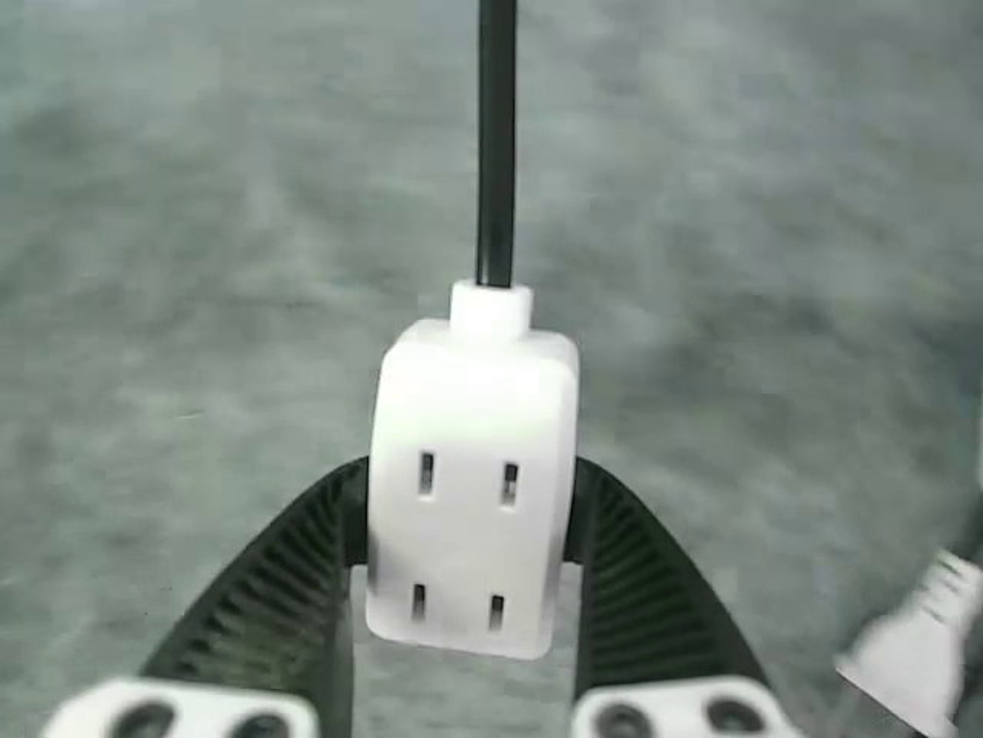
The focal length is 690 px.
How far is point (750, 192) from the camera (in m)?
0.150
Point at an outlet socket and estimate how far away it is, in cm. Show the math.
Pixel: (478, 446)
Endpoints: (450, 647), (493, 288)
Size in the image = sqrt((493 - 450)^2 + (647 - 288)^2) = 362 px
Physical size: about 5.8 cm
Distance from the camera = focal length * physical size / size in the image = 690 * 5.8 / 362 = 11.1 cm
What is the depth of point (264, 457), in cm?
16.3
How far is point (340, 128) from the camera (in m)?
0.148
